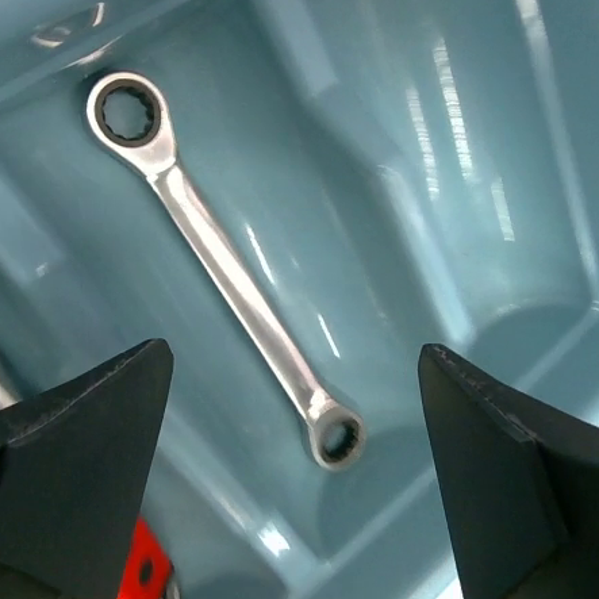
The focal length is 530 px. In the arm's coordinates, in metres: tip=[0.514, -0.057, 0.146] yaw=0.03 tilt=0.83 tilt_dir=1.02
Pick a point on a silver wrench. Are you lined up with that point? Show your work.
Silver wrench: pixel (337, 429)
Where the gripper would land if lowered vertically: (188, 288)
Offset right in the picture: about 0.082 m
Offset up in the picture: about -0.092 m
Picture right, in the arm's axes = (cos(yaw), sin(yaw)) = (cos(0.03), sin(0.03)) = (1.000, 0.030)
Picture up, in the arm's axes = (-sin(yaw), cos(yaw)) = (-0.030, 1.000)
Move = offset right * picture right + offset up * picture up = 0.082 * (1.000, 0.030) + (-0.092) * (-0.030, 1.000) = (0.085, -0.090) m
Target = tip + move = (0.514, -0.057) + (0.085, -0.090) = (0.599, -0.147) m
Distance to move = sqrt(0.085^2 + (-0.090)^2) = 0.124 m
Lined up (within 0.02 m)? 0.124 >= 0.02, so no
